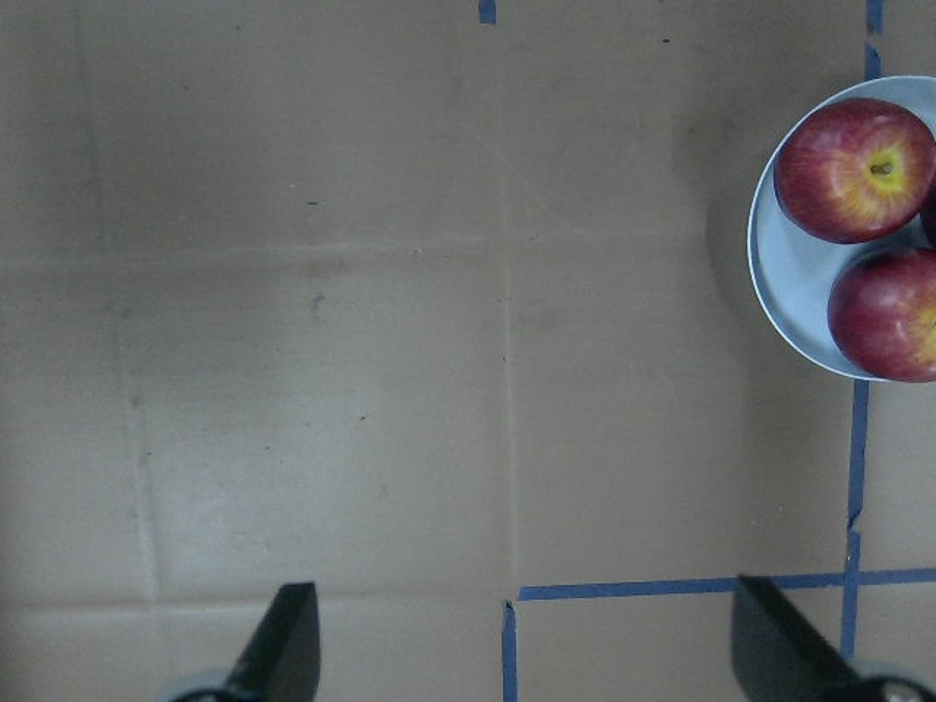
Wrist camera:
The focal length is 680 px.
the plate near (777, 278) camera distance: 43 cm
the plate near (777, 278) alignment move from the tool axis: right: 18 cm, up: 7 cm
